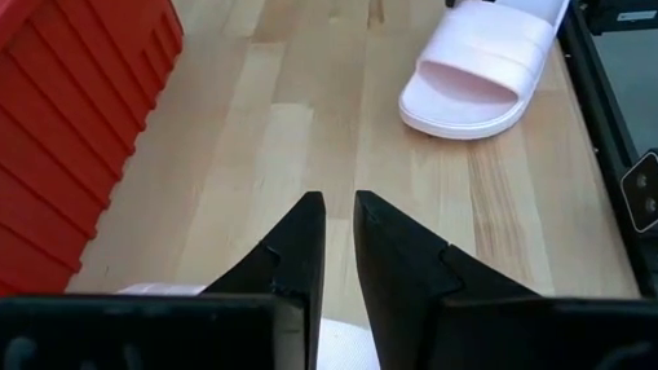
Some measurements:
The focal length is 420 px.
Operator: Which way does the pink slide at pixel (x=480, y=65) travel if it's shoved inward, toward the photo's middle, left or right?
Robot: Left
Operator: To spot the pink slide near the end of an edge-to-edge sweep of the photo, should the sweep begin at the right or left edge?
Robot: Left
